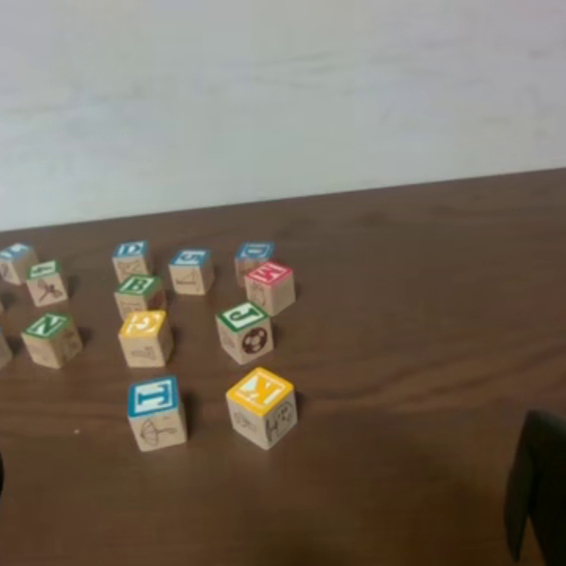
Between the green block located at (244, 315) and the yellow block located at (261, 387), what's the distance? Use centimeters.
Answer:
7.6
Where along the depth axis is the yellow block located at (261, 387), counting from the camera? Use centimeters.
Answer:
30.4
Width of the yellow block located at (261, 387) please. Use centimeters.
Answer:
2.8
What's the depth of the green block located at (244, 315) in this frame? Use centimeters.
Answer:
36.9
